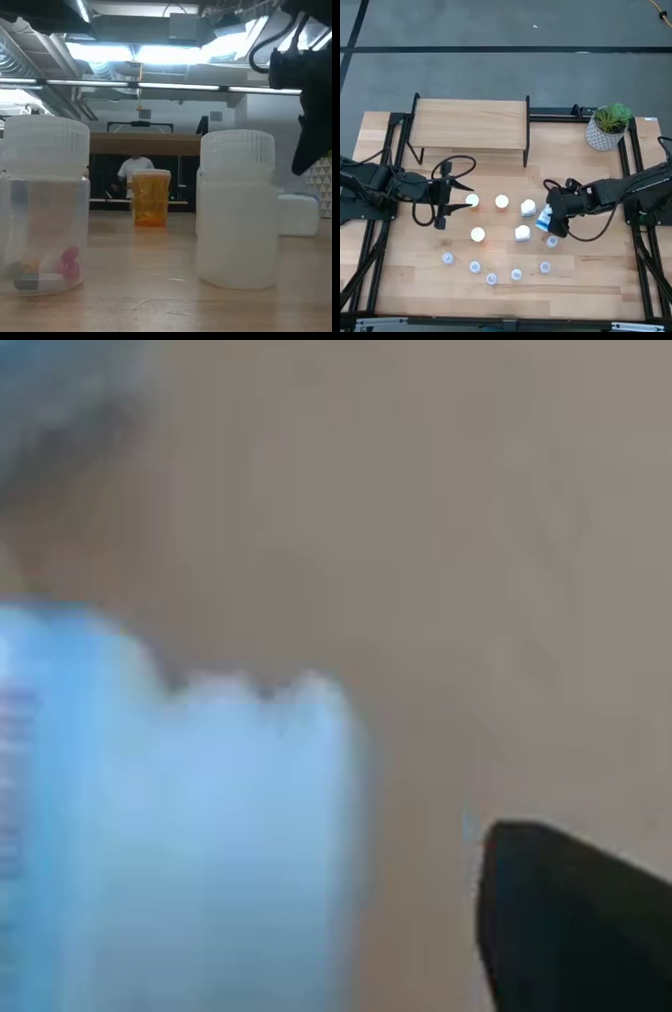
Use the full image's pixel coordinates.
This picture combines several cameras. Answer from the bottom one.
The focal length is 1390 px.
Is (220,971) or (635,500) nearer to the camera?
(220,971)

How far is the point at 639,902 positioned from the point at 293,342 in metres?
0.11

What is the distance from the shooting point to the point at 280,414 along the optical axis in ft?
0.60

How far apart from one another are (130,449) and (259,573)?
23 millimetres

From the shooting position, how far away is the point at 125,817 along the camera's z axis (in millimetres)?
124

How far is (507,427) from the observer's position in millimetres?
190

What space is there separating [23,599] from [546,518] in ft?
0.23

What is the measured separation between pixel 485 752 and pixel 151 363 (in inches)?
2.60

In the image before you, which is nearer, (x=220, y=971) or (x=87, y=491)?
(x=220, y=971)

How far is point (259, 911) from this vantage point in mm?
126

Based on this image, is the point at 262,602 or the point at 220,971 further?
the point at 262,602

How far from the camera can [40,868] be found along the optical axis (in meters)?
0.12

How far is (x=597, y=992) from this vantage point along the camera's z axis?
0.09 m

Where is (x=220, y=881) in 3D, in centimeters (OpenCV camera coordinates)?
(-1.1, 1.8, 12.5)

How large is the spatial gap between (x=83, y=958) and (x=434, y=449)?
0.09m

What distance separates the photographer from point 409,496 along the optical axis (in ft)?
0.61

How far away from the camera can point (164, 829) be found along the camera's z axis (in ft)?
0.41

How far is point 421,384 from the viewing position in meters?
0.19

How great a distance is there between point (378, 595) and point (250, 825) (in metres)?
0.06

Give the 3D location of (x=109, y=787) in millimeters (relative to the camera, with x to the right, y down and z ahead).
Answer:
(-21, 10, 124)

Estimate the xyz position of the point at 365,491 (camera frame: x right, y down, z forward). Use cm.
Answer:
(0.3, -2.4, 18.5)
